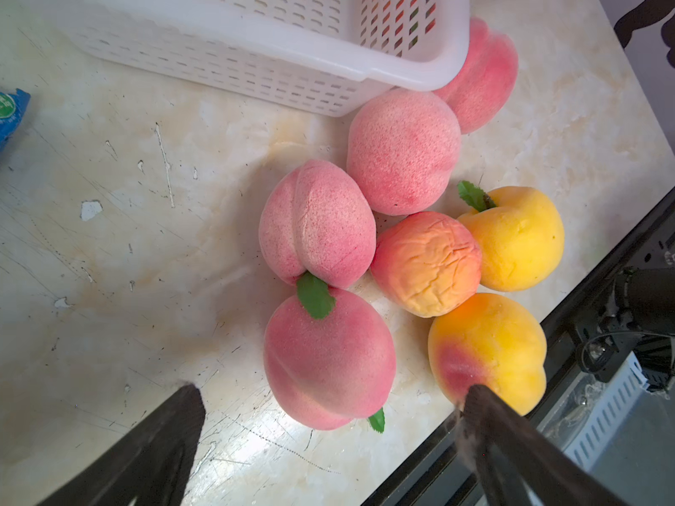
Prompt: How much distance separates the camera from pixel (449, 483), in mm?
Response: 239

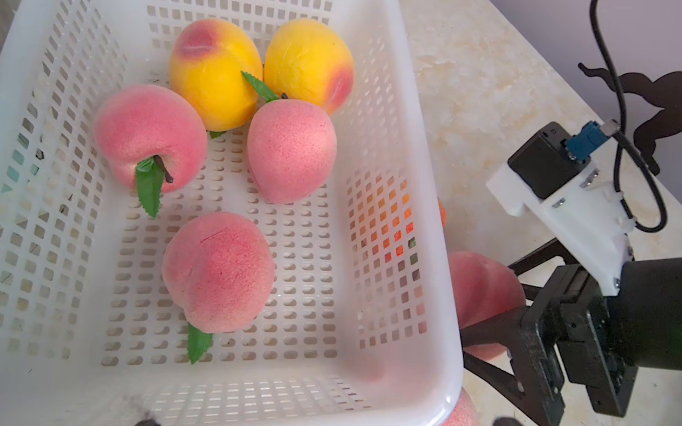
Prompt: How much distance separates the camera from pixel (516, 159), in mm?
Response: 228

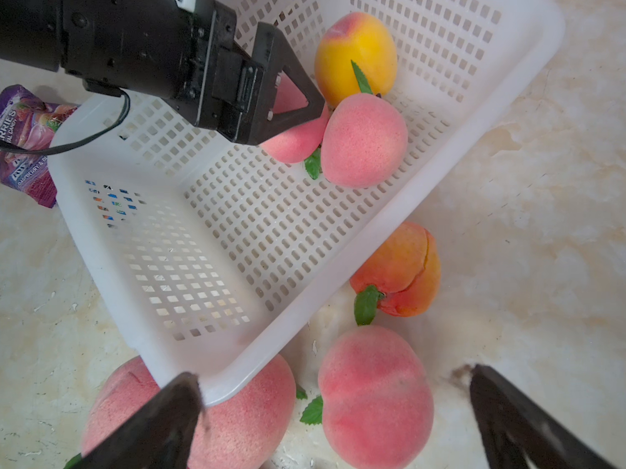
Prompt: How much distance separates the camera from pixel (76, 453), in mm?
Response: 283

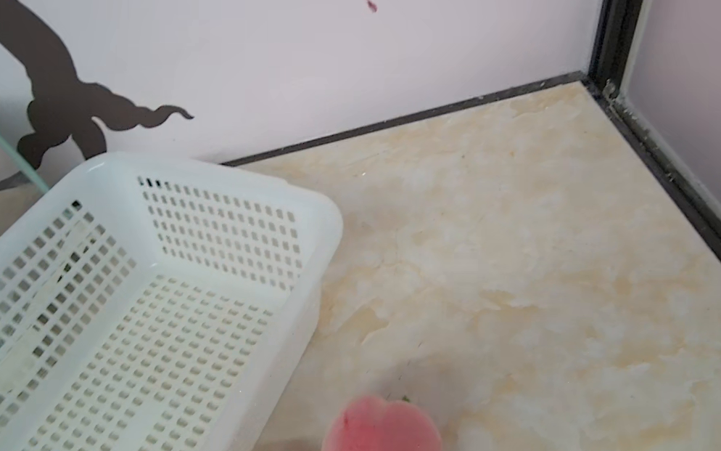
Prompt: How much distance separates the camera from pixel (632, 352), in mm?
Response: 353

